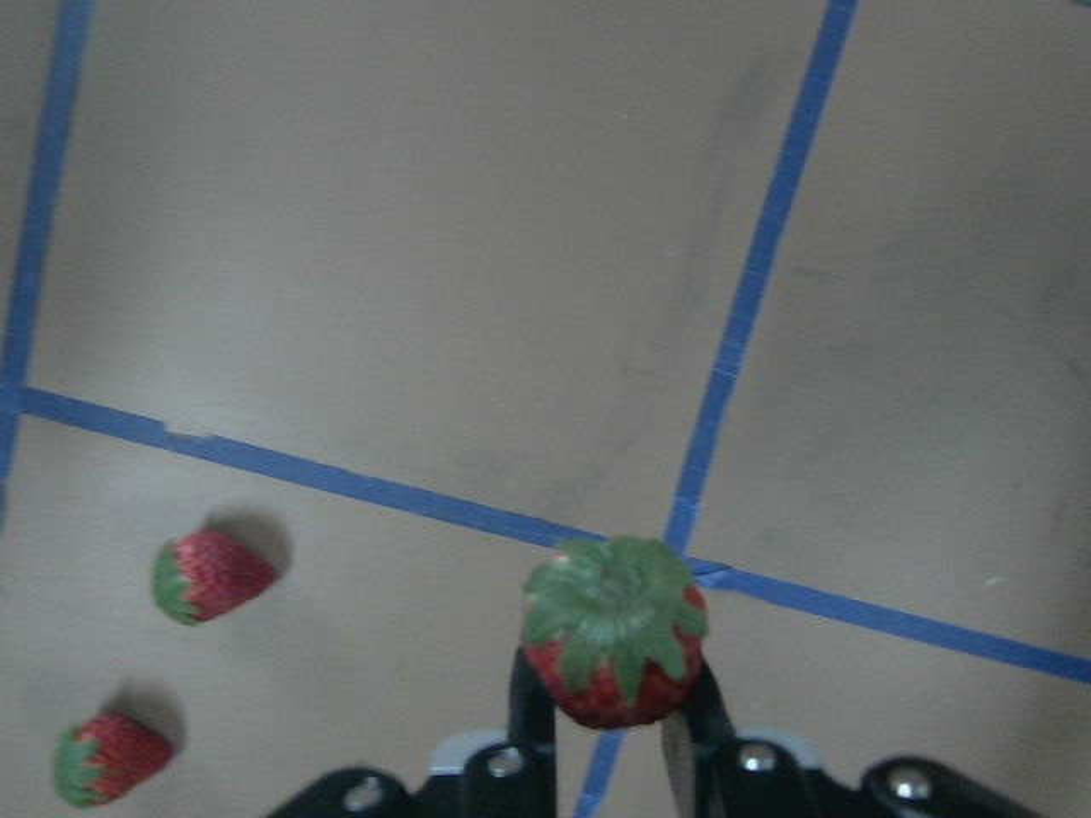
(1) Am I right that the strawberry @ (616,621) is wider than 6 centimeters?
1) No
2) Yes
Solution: 1) No
